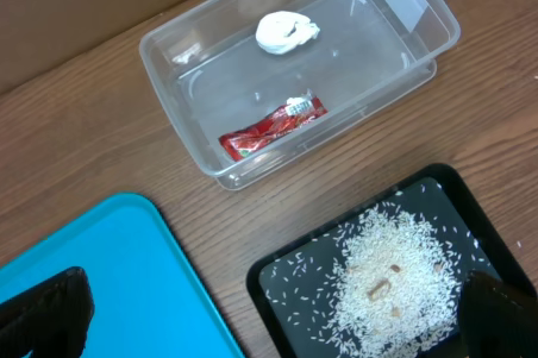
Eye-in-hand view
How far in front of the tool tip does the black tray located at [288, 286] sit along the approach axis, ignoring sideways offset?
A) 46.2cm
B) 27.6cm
B)
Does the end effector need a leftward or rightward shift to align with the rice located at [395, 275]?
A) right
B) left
A)
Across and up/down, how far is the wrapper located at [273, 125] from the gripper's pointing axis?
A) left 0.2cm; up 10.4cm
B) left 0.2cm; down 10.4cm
B)
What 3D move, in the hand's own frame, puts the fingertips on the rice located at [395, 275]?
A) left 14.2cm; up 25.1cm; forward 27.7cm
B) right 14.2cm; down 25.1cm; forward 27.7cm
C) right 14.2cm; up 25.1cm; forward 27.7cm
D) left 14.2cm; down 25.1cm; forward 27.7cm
B)
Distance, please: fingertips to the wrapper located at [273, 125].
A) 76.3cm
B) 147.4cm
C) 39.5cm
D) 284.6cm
C)
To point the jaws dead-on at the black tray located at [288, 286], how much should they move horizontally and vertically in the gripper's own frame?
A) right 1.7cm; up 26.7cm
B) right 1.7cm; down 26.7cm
B)
